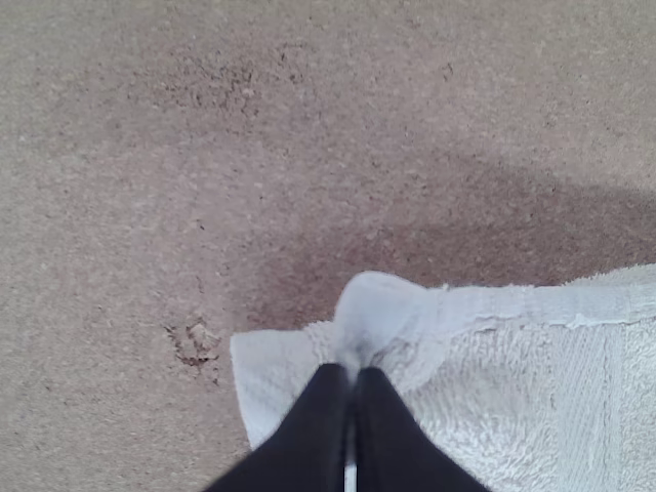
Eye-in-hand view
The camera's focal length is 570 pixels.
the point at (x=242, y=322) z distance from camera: 0.146 metres
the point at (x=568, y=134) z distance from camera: 0.160 metres
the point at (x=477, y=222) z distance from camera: 0.156 metres
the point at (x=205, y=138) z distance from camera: 0.144 metres
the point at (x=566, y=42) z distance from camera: 0.161 metres
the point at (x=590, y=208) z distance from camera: 0.162 metres
